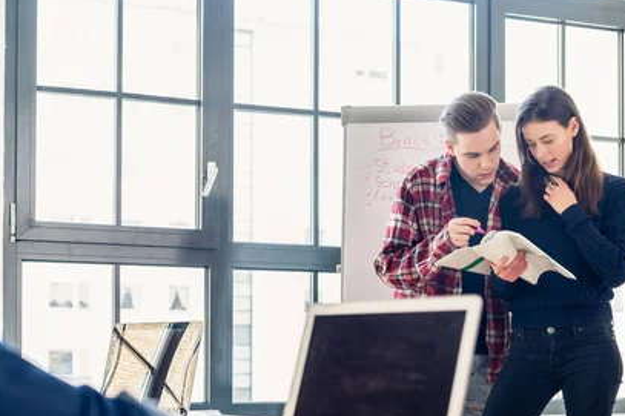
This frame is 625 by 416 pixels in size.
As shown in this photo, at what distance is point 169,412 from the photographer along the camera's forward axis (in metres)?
2.60

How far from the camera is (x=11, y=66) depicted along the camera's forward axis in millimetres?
3800

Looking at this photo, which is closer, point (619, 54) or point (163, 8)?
point (163, 8)

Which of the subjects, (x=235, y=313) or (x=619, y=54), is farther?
(x=619, y=54)

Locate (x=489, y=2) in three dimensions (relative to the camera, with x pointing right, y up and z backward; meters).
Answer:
(0.76, 0.89, -4.72)

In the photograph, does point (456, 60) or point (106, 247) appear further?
point (456, 60)

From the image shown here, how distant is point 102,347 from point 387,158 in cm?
128

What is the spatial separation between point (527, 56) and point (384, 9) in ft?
2.43

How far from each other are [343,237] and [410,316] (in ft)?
8.05

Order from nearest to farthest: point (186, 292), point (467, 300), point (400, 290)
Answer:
1. point (467, 300)
2. point (400, 290)
3. point (186, 292)

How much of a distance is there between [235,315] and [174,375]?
1493 mm

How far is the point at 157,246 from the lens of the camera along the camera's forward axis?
3995 mm

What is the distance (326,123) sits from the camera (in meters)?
4.36

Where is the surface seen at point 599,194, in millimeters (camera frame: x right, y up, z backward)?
(746, 36, -2848)

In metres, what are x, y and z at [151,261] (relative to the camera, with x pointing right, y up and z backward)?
(-0.60, -0.20, -3.98)

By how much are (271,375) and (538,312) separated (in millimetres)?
1689

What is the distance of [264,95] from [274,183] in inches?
13.7

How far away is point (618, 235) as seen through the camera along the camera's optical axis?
281 cm

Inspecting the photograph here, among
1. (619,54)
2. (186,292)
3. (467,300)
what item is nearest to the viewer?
(467,300)

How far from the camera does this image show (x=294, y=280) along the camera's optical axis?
4.26 meters

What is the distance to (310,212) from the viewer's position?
169 inches

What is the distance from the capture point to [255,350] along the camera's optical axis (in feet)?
13.8

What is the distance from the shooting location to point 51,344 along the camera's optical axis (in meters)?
3.85
